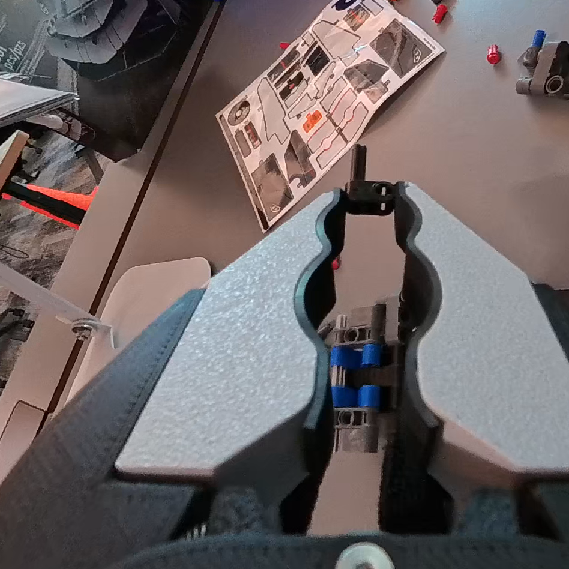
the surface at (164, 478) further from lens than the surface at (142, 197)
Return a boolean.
false

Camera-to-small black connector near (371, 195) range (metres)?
roughly 0.137 metres

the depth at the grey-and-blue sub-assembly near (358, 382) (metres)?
roughly 0.203 metres

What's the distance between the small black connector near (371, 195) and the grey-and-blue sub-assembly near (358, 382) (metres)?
roughly 0.093 metres

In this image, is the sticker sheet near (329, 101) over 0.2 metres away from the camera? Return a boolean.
true

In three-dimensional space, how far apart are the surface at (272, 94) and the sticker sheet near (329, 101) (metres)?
roughly 0.078 metres

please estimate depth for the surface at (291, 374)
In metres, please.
roughly 0.079 metres

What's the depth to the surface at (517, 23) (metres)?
roughly 0.218 metres

